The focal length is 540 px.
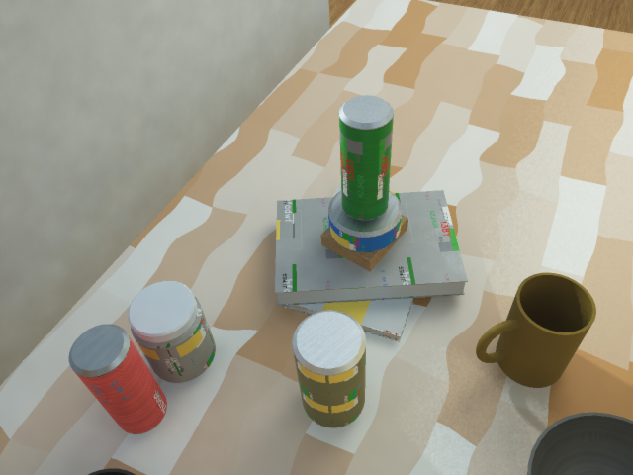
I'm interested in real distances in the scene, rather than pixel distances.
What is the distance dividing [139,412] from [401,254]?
0.333 meters

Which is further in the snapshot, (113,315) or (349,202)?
(113,315)

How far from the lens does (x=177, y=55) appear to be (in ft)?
2.794

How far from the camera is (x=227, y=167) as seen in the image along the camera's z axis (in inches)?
32.63

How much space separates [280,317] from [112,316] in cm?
20.6

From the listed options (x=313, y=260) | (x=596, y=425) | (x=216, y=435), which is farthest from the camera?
(x=313, y=260)

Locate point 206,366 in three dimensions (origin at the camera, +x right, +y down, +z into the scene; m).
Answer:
(-0.121, 0.142, 0.594)

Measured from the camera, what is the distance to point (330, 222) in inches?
24.47

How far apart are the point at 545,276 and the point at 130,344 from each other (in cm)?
40.0

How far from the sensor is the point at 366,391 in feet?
1.888

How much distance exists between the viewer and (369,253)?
62.3 centimetres

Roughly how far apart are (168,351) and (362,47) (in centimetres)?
72.9

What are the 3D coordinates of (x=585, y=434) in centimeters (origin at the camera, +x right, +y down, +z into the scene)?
(25.2, 18.5, 50.8)

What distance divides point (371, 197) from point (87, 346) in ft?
1.025

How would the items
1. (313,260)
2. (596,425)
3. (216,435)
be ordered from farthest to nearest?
1. (313,260)
2. (216,435)
3. (596,425)

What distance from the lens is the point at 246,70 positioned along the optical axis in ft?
3.425

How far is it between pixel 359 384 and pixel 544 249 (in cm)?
33.3

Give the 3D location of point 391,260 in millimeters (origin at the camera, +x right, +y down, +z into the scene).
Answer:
(89, 28, 641)

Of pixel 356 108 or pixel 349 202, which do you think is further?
pixel 349 202

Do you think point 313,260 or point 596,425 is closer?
point 596,425

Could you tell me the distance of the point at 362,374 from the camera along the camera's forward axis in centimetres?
49.8

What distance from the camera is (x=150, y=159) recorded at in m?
0.869

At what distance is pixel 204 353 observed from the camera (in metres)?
0.579
